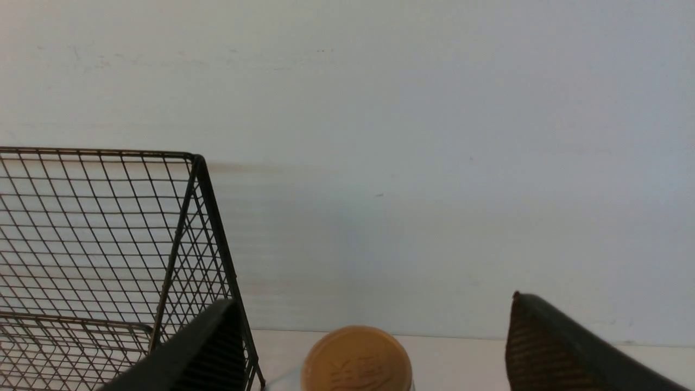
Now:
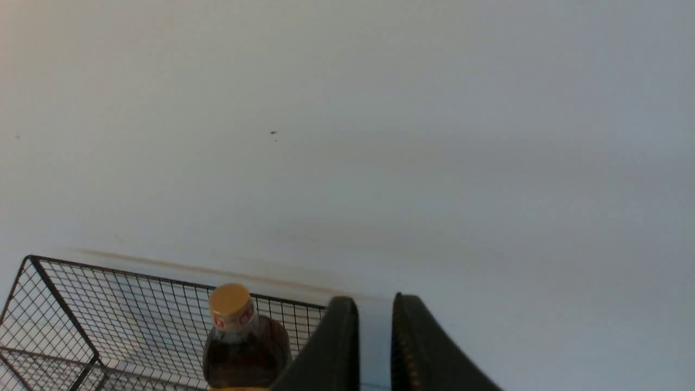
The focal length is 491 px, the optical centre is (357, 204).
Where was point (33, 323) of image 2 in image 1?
out of view
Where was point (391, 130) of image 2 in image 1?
out of view
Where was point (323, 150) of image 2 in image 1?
out of view
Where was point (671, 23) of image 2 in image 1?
out of view
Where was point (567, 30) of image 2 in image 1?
out of view
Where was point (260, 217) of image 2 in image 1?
[25, 24]
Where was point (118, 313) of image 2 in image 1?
out of view
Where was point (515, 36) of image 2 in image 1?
out of view
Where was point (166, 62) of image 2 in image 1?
out of view
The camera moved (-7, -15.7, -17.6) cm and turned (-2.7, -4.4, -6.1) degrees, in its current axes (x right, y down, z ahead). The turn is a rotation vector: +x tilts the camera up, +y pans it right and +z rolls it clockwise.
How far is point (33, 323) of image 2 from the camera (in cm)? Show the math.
Match in image 1: out of view, so can't triangulate
Estimated depth ≈ 68.7 cm
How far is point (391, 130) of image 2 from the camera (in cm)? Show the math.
Match in image 1: out of view, so can't triangulate
Estimated depth ≈ 38.3 cm
